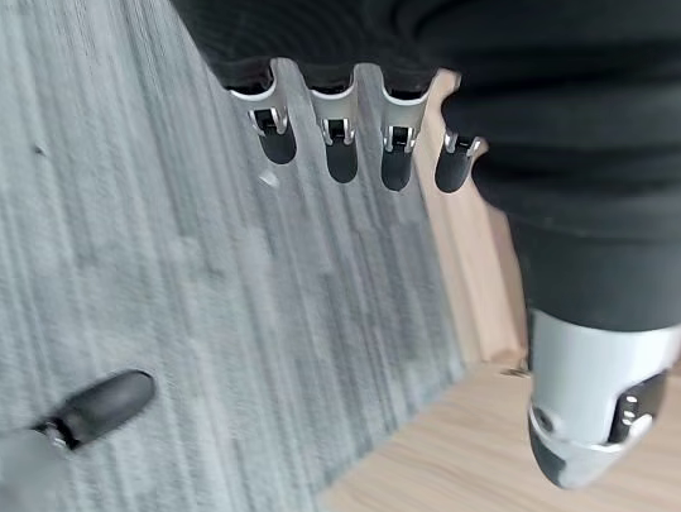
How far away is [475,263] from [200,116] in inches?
22.41

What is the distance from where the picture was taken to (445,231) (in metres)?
0.809

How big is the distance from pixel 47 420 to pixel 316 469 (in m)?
0.371

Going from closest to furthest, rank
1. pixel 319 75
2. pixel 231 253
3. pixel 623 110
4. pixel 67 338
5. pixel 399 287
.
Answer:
pixel 623 110
pixel 319 75
pixel 67 338
pixel 231 253
pixel 399 287

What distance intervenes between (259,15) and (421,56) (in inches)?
1.10

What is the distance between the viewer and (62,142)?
56.0cm

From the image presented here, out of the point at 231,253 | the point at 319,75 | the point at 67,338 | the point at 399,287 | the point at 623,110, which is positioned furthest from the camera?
the point at 399,287

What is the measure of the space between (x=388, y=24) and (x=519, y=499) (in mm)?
513

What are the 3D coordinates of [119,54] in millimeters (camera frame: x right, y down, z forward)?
(-317, -289, 616)

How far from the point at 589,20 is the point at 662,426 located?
0.569 m

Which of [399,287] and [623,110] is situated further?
[399,287]

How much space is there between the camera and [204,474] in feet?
1.803

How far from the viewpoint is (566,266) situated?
58 mm

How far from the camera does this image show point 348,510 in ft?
1.758

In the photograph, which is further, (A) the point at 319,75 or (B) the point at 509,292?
(B) the point at 509,292

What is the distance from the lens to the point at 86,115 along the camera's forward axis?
1.900 feet

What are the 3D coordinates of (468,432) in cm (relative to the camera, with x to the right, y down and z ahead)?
(19.7, 27.3, 58.0)

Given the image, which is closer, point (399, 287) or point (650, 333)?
point (650, 333)

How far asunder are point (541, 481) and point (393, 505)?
0.193m

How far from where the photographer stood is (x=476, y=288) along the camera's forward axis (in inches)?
31.09

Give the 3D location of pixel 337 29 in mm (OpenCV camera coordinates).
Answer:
(0, -38, 69)

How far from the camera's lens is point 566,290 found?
60 millimetres

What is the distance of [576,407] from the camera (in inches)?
2.65
